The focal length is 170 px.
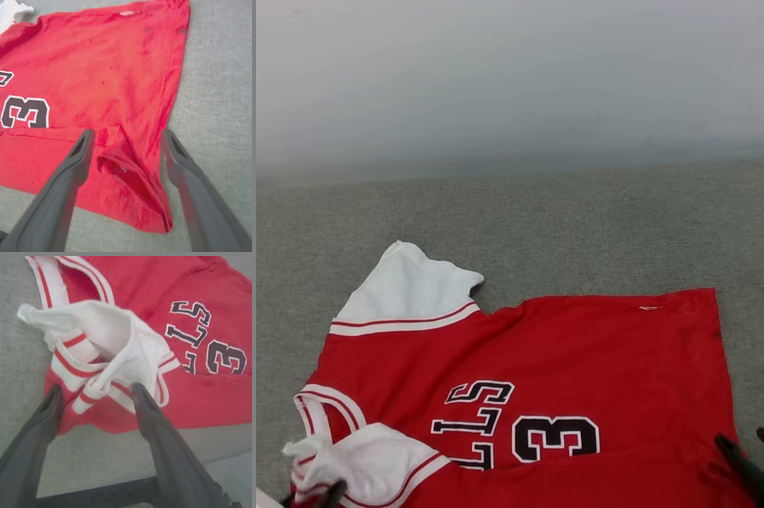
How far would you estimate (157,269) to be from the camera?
18.6cm

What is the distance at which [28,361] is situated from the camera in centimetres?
12.9

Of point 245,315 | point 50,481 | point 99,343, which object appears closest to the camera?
point 99,343

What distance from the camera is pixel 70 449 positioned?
14.7 cm

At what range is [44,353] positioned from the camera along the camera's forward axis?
0.444 ft

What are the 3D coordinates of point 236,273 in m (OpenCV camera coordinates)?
(0.180, -0.178, 0.287)

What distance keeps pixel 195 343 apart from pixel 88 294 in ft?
0.457

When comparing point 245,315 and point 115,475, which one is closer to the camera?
point 115,475

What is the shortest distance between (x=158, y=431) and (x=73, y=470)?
4.40 inches

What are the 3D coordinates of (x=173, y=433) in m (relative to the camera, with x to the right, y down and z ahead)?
(0.019, 0.021, 0.073)

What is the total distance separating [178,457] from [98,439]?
4.28 inches

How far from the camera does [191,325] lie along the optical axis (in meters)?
0.207

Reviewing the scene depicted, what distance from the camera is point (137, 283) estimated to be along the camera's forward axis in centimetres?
16.9

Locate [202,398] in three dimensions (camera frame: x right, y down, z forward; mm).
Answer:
(90, 19, 217)

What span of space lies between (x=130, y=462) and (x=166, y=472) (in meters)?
0.127

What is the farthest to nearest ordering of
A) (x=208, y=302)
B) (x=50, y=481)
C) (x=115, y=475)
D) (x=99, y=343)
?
(x=208, y=302) → (x=115, y=475) → (x=50, y=481) → (x=99, y=343)

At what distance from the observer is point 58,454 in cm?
14.2

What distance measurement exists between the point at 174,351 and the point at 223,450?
6.49 inches

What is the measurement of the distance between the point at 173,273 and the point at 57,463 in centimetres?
23.1

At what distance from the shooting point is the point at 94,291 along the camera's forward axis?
148 millimetres

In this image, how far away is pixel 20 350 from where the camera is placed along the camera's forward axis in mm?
126

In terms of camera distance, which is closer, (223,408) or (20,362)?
(20,362)

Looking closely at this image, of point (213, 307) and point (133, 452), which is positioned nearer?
point (133, 452)
